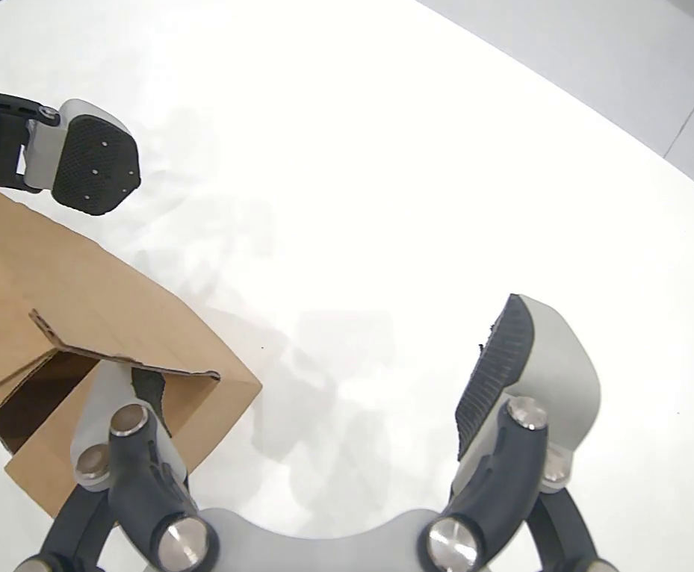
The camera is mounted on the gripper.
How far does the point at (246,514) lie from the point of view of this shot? 193 mm.
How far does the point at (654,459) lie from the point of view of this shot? 204 mm.
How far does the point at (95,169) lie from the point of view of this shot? 184 mm.
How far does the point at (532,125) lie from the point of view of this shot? 269 mm.
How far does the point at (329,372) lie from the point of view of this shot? 215 mm.
